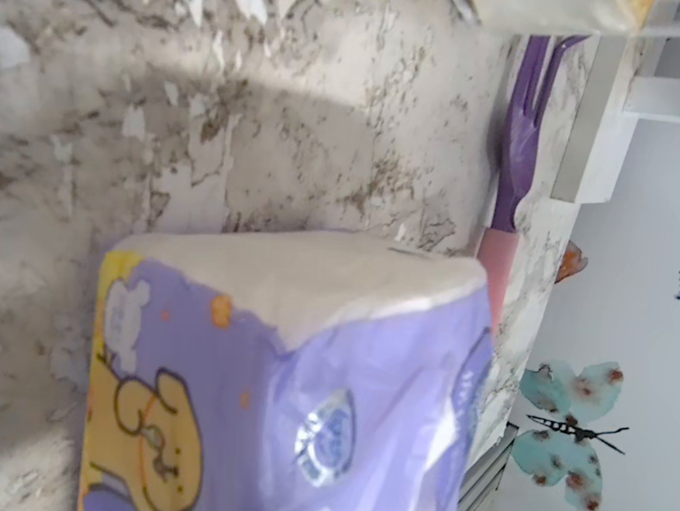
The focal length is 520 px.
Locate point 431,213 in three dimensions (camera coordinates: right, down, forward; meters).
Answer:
(0.037, -0.016, 0.244)

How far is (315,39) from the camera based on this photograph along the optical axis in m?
0.14

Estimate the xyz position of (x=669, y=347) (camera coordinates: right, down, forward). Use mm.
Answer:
(306, 86, 575)

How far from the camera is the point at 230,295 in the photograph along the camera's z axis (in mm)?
80

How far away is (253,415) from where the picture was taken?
72 mm

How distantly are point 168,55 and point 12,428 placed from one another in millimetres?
77

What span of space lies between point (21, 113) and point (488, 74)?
209 millimetres

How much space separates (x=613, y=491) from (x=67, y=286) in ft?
2.10

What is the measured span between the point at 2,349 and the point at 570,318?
1.992ft

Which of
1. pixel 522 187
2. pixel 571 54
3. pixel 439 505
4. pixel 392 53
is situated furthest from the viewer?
pixel 571 54

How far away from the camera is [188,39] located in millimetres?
107

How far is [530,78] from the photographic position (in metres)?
0.28

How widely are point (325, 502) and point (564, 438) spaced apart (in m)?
0.60

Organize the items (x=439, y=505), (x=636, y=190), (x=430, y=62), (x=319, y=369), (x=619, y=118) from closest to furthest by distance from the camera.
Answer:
(x=319, y=369) → (x=439, y=505) → (x=430, y=62) → (x=619, y=118) → (x=636, y=190)

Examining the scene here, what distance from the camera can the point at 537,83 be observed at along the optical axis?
0.982 ft

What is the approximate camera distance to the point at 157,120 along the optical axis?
0.10 m

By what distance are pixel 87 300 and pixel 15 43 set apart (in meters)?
0.05

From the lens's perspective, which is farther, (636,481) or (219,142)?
(636,481)

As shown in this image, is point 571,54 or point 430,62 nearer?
point 430,62

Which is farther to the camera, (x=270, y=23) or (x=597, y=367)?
(x=597, y=367)

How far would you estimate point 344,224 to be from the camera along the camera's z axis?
0.18 meters

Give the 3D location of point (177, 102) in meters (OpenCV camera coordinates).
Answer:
(-0.035, -0.030, 0.109)

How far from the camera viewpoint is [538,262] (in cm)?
46.4
